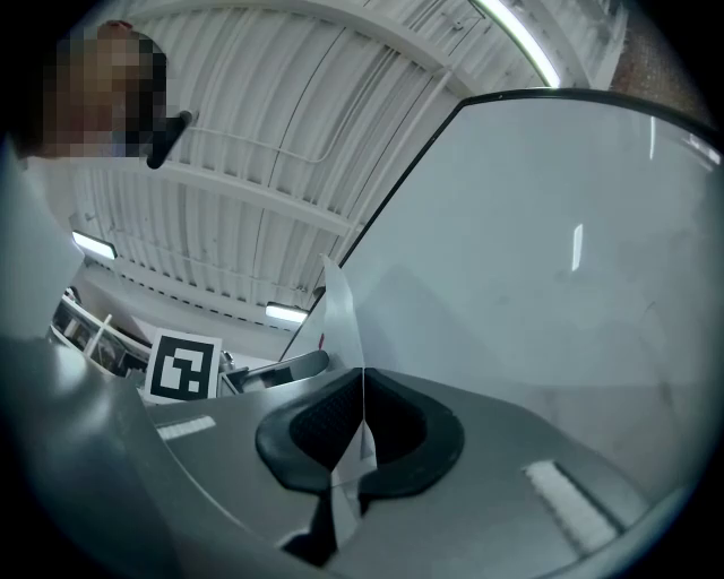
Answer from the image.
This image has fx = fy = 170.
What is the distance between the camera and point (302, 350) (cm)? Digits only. 45.4
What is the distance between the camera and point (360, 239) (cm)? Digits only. 32.8
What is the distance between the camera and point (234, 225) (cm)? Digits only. 134.3
